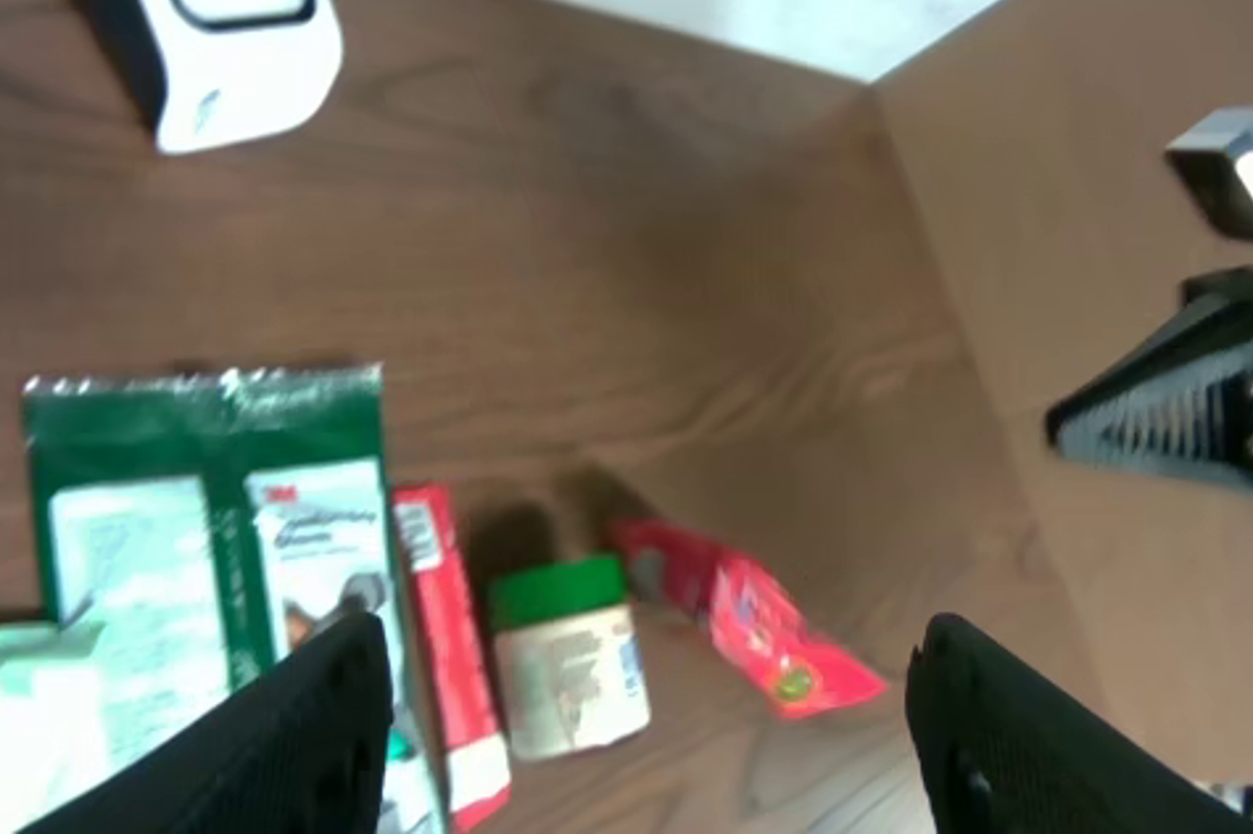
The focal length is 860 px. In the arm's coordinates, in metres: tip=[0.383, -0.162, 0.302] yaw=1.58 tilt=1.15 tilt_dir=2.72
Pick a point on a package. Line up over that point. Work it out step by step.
Package: pixel (207, 476)
Spot straight below the gripper: (43, 777)
Gap right in the image: about 0.026 m
Gap up in the image: about 0.115 m
Image right, in the arm's axes = (cos(yaw), sin(yaw)) = (cos(1.58), sin(1.58)) = (-0.009, 1.000)
Image up, in the arm's axes = (-sin(yaw), cos(yaw)) = (-1.000, -0.009)
Move = gap right * image right + gap up * image up = 0.026 * (-0.009, 1.000) + 0.115 * (-1.000, -0.009) = (-0.115, 0.025) m
Goal = tip + move = (0.383, -0.162) + (-0.115, 0.025) = (0.268, -0.137) m
Length of the move = sqrt((-0.115)^2 + 0.025^2) = 0.118 m
Lined up before the move (within 0.02 m)? 0.118 >= 0.02, so no
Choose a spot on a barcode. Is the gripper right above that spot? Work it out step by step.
Barcode: pixel (412, 513)
Spot straight below the gripper: (43, 777)
Gap right in the image: about 0.122 m
Gap up in the image: about 0.125 m
Image right, in the arm's axes = (cos(yaw), sin(yaw)) = (cos(1.58), sin(1.58)) = (-0.009, 1.000)
Image up, in the arm's axes = (-sin(yaw), cos(yaw)) = (-1.000, -0.009)
Move = gap right * image right + gap up * image up = 0.122 * (-0.009, 1.000) + 0.125 * (-1.000, -0.009) = (-0.126, 0.121) m
Goal = tip + move = (0.383, -0.162) + (-0.126, 0.121) = (0.257, -0.041) m
Length of the move = sqrt((-0.126)^2 + 0.121^2) = 0.175 m
Lined up (within 0.02 m)? 0.175 >= 0.02, so no
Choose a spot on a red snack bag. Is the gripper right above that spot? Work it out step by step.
Red snack bag: pixel (687, 571)
Spot straight below the gripper: (43, 777)
Gap right in the image: about 0.254 m
Gap up in the image: about 0.113 m
Image right, in the arm's axes = (cos(yaw), sin(yaw)) = (cos(1.58), sin(1.58)) = (-0.009, 1.000)
Image up, in the arm's axes = (-sin(yaw), cos(yaw)) = (-1.000, -0.009)
Move = gap right * image right + gap up * image up = 0.254 * (-0.009, 1.000) + 0.113 * (-1.000, -0.009) = (-0.115, 0.253) m
Goal = tip + move = (0.383, -0.162) + (-0.115, 0.253) = (0.268, 0.091) m
Length of the move = sqrt((-0.115)^2 + 0.253^2) = 0.278 m
Lined up (within 0.02 m)? 0.278 >= 0.02, so no
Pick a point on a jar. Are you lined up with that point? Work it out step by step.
Jar: pixel (571, 671)
Spot straight below the gripper: (43, 777)
Gap right in the image: about 0.184 m
Gap up in the image: about 0.053 m
Image right, in the arm's axes = (cos(yaw), sin(yaw)) = (cos(1.58), sin(1.58)) = (-0.009, 1.000)
Image up, in the arm's axes = (-sin(yaw), cos(yaw)) = (-1.000, -0.009)
Move = gap right * image right + gap up * image up = 0.184 * (-0.009, 1.000) + 0.053 * (-1.000, -0.009) = (-0.055, 0.184) m
Goal = tip + move = (0.383, -0.162) + (-0.055, 0.184) = (0.328, 0.022) m
Length of the move = sqrt((-0.055)^2 + 0.184^2) = 0.192 m
Lined up (within 0.02 m)? 0.192 >= 0.02, so no
